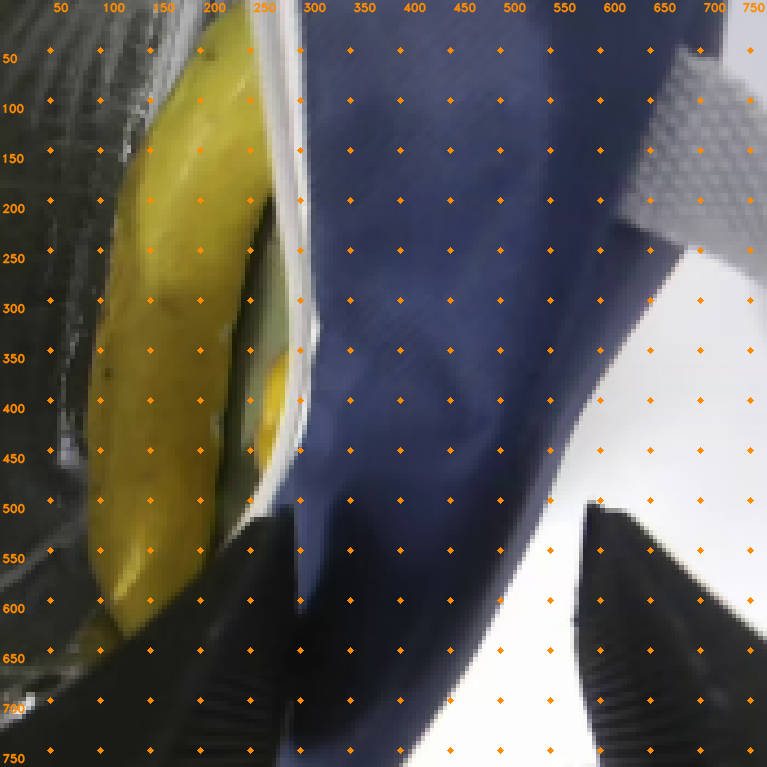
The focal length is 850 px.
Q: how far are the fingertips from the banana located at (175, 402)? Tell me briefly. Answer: I estimate 14.7 centimetres.
